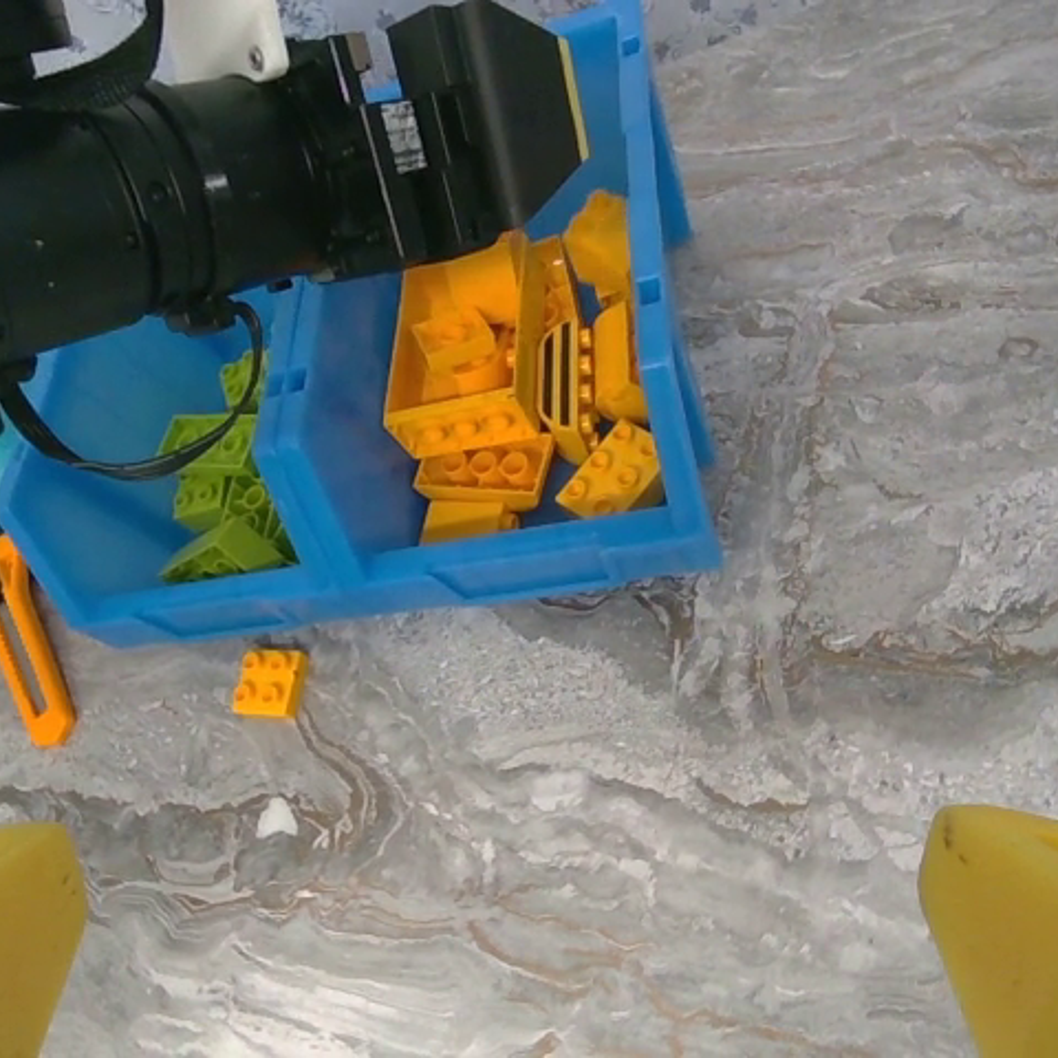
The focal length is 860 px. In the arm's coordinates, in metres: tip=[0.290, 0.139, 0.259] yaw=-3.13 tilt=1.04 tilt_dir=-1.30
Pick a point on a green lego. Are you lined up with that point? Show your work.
Green lego: at (232, 549)
Spot straight below the gripper: (793, 977)
Offset right in the picture: about -0.210 m
Offset up in the picture: about 0.181 m
Picture right, in the arm's axes = (cos(yaw), sin(yaw)) = (cos(-3.13), sin(-3.13)) = (-1.000, -0.012)
Picture up, in the arm's axes = (-sin(yaw), cos(yaw)) = (0.012, -1.000)
Move = offset right * picture right + offset up * picture up = -0.210 * (-1.000, -0.012) + 0.181 * (0.012, -1.000) = (0.212, -0.178) m
Target = tip + move = (0.290, 0.139) + (0.212, -0.178) = (0.502, -0.039) m
Length of the move = sqrt(0.212^2 + (-0.178)^2) = 0.277 m
Lined up (within 0.02 m)? 0.277 >= 0.02, so no
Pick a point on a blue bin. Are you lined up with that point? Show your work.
Blue bin: at (100, 538)
Spot straight below the gripper: (793, 977)
Offset right in the picture: about -0.284 m
Offset up in the picture: about 0.199 m
Picture right, in the arm's axes = (cos(yaw), sin(yaw)) = (cos(-3.13), sin(-3.13)) = (-1.000, -0.012)
Picture up, in the arm's axes = (-sin(yaw), cos(yaw)) = (0.012, -1.000)
Move = offset right * picture right + offset up * picture up = -0.284 * (-1.000, -0.012) + 0.199 * (0.012, -1.000) = (0.286, -0.196) m
Target = tip + move = (0.290, 0.139) + (0.286, -0.196) = (0.576, -0.057) m
Length of the move = sqrt(0.286^2 + (-0.196)^2) = 0.347 m
Lined up (within 0.02 m)? 0.347 >= 0.02, so no
